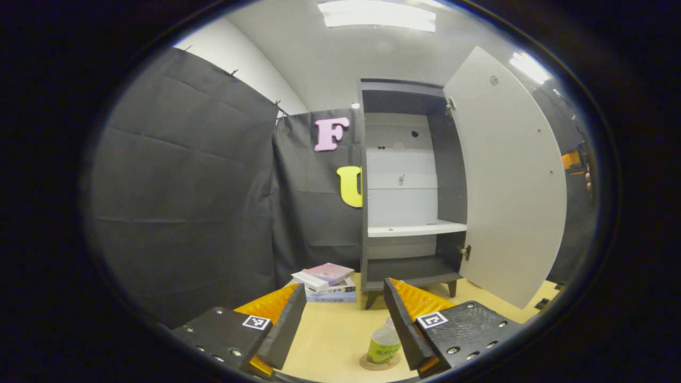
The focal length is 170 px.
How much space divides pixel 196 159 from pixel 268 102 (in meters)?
0.986

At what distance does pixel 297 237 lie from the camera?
1079mm

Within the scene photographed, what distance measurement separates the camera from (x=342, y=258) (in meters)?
1.009

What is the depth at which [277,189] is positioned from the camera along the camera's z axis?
116.3cm

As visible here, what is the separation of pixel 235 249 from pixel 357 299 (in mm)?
722

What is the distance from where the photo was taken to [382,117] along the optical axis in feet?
2.679

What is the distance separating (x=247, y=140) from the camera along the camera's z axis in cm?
100.4

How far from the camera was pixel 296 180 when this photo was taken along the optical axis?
1.165 m

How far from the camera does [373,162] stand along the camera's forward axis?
0.790 meters

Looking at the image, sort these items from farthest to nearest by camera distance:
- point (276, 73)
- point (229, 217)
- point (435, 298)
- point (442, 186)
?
point (276, 73) → point (229, 217) → point (442, 186) → point (435, 298)

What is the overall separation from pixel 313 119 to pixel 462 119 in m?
1.211

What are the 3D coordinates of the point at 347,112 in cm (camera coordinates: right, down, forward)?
(7.1, -79.5, 133.2)

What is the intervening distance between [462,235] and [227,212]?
111.4 cm

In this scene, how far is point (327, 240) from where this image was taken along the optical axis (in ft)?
3.436

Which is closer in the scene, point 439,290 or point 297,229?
point 439,290

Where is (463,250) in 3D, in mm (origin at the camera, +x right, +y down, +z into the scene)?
(415, 219, 425)

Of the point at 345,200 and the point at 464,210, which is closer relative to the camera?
the point at 464,210
